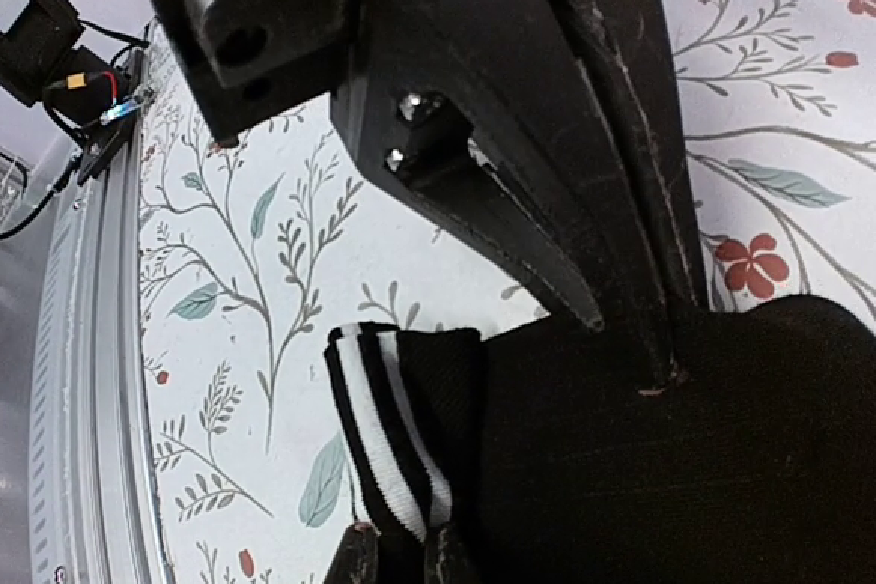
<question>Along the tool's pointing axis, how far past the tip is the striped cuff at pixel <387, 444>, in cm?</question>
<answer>0.7 centimetres.</answer>
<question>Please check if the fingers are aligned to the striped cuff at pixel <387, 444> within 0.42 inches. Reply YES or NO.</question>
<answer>NO.</answer>
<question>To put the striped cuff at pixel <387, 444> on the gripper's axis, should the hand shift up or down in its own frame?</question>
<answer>Up.</answer>
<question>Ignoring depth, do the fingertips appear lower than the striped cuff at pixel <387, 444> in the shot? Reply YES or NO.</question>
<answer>YES.</answer>
